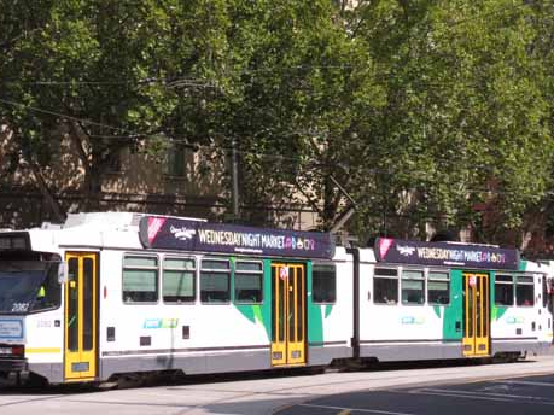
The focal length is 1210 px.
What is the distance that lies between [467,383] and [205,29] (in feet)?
35.6

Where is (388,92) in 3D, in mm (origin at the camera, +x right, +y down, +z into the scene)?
(3308, -3434, 36139)

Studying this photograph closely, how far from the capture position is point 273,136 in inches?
1334

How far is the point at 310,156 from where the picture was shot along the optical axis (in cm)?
3709

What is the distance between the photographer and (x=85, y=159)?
33123mm

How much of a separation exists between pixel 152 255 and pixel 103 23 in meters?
8.98

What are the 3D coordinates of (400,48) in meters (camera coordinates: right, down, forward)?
(3.71, -4.78, 36.54)

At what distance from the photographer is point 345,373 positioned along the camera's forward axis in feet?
95.0

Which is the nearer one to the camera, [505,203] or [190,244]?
[190,244]

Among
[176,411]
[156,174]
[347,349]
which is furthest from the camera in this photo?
[156,174]

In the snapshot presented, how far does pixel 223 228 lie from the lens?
24897mm

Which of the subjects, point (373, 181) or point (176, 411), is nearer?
point (176, 411)

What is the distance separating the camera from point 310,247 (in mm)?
27277

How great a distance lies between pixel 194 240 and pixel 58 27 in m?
7.13

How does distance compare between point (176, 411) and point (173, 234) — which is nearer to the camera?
point (176, 411)

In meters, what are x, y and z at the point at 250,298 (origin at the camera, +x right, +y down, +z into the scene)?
(-0.56, 1.92, 25.55)

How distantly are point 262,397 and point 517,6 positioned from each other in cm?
2516

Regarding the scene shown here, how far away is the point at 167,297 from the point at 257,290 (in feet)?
9.31

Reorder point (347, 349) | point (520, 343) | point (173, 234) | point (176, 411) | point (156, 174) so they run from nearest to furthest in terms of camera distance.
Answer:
point (176, 411), point (173, 234), point (347, 349), point (520, 343), point (156, 174)

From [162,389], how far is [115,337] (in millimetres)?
1625

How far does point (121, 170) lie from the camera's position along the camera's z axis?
38.6 meters

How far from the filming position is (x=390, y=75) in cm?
3595

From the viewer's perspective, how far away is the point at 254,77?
32129 mm
